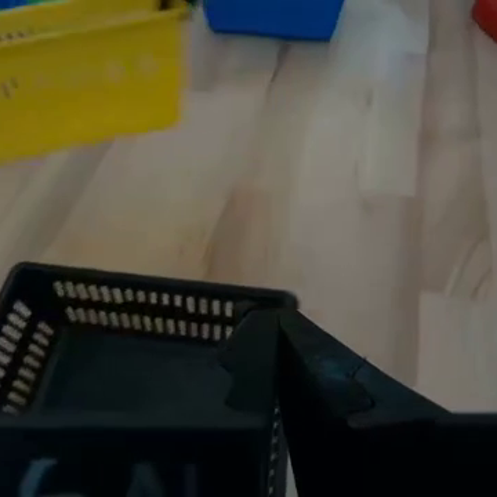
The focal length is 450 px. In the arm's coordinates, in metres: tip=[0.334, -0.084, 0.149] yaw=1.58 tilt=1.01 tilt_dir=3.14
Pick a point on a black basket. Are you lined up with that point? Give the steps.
Black basket: at (100, 344)
Spot straight below the gripper: (256, 474)
Error right in the image ≈ -0.094 m
Error up in the image ≈ 0.072 m
Image right, in the arm's axes = (cos(yaw), sin(yaw)) = (cos(1.58), sin(1.58)) = (-0.009, 1.000)
Image up, in the arm's axes = (-sin(yaw), cos(yaw)) = (-1.000, -0.009)
Move = error right × image right + error up × image up = -0.094 × (-0.009, 1.000) + 0.072 × (-1.000, -0.009) = (-0.071, -0.095) m
Target = tip + move = (0.334, -0.084) + (-0.071, -0.095) = (0.263, -0.179) m
Length of the move = √((-0.071)² + (-0.095)²) = 0.119 m
Lined up (within 0.02 m)? 0.119 ≥ 0.02, so no
